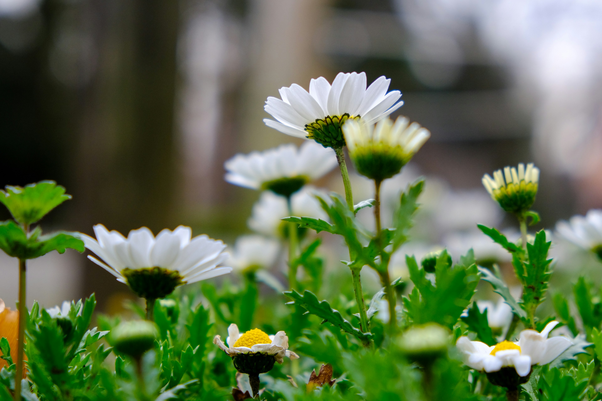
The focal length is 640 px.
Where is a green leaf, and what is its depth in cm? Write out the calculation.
Position in the image: (536, 273)
Opposite edges: (531, 322), (542, 230)
Span in the image = sqrt((542 - 531)^2 + (322 - 230)^2) = 93 px
True span ≈ 2.2 cm
Depth = focal length * true span / span in the image = 640 * 2.2 / 93 = 15.1 cm
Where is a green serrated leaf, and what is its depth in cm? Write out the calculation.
Position in the image: (325, 312)
Opposite edges: (286, 291), (369, 339)
Span in the image = sqrt((369 - 286)^2 + (339 - 291)^2) = 96 px
True span ≈ 2.1 cm
Depth = focal length * true span / span in the image = 640 * 2.1 / 96 = 14.0 cm
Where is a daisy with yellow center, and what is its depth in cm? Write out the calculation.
Position in the image: (513, 351)
Opposite edges: (464, 357), (571, 344)
Span in the image = sqrt((571 - 464)^2 + (357 - 344)^2) = 108 px
True span ≈ 2.2 cm
Depth = focal length * true span / span in the image = 640 * 2.2 / 108 = 13.0 cm
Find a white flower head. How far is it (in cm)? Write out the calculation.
Position in the image: (156, 258)
Opposite edges: (85, 246), (231, 267)
Span in the image = sqrt((231 - 85)^2 + (267 - 246)^2) = 148 px
True span ≈ 3.4 cm
Depth = focal length * true span / span in the image = 640 * 3.4 / 148 = 14.7 cm
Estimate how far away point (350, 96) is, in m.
0.148
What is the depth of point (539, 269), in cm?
14.9
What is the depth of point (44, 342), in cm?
13.1
